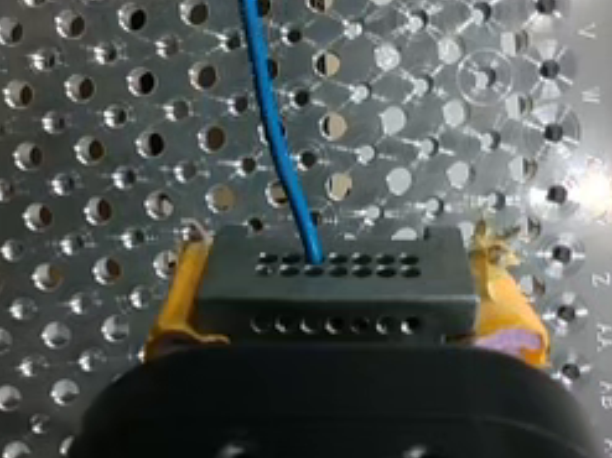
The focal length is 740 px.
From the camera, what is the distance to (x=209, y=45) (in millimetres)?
241

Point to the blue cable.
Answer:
[276,120]

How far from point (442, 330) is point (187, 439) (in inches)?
1.90

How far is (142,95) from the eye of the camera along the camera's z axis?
0.800 feet

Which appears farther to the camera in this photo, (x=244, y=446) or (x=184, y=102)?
(x=184, y=102)

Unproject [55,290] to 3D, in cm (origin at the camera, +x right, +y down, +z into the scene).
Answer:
(-8.4, 2.1, 25.3)

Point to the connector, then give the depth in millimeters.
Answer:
(333, 290), 110 millimeters

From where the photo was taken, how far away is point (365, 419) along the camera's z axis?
7.6cm

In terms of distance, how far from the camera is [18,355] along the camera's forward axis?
25.6 centimetres

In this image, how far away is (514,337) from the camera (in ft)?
0.365

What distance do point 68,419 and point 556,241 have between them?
0.577 feet

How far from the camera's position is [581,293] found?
0.803ft

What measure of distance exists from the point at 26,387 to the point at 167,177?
0.087 metres

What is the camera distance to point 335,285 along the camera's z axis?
0.365ft

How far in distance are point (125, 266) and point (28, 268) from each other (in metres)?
0.032

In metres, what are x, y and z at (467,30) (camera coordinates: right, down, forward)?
(0.052, -0.064, 0.237)

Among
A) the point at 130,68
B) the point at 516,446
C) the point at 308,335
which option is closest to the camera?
the point at 516,446

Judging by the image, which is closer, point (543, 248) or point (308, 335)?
point (308, 335)

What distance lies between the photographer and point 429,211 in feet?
0.801
